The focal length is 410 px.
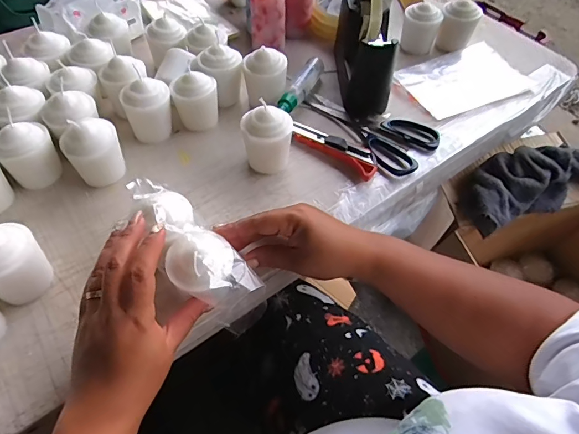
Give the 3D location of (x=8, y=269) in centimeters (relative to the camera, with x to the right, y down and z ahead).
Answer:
(-23.7, 4.4, 34.2)

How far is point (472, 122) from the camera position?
54.8cm

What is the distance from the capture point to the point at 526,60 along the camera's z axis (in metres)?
0.681

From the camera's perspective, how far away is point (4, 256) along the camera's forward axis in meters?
0.338

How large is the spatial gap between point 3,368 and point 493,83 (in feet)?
2.329

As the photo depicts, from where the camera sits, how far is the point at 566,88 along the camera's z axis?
0.614 meters

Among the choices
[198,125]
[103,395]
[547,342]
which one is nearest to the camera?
[103,395]

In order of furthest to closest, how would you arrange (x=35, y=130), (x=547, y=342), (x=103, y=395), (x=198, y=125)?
(x=198, y=125) > (x=35, y=130) > (x=547, y=342) > (x=103, y=395)

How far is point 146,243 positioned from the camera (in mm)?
311

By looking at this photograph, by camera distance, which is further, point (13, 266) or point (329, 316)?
point (329, 316)

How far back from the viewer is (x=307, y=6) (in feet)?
2.032

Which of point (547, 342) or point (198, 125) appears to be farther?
point (198, 125)

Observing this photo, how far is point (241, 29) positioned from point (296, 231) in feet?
1.530

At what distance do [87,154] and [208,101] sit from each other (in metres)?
0.159

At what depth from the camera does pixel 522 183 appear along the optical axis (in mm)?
581

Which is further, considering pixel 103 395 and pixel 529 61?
pixel 529 61

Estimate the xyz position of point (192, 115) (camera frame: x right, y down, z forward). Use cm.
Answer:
(-12.3, -12.9, 50.9)

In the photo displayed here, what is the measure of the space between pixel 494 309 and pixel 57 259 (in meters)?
0.415

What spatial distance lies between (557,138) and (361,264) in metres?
0.517

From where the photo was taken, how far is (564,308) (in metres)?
0.360

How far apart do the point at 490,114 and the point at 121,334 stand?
0.533 m

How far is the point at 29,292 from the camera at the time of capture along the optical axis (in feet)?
1.205

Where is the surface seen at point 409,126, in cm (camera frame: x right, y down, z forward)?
(15.7, -11.8, 53.0)
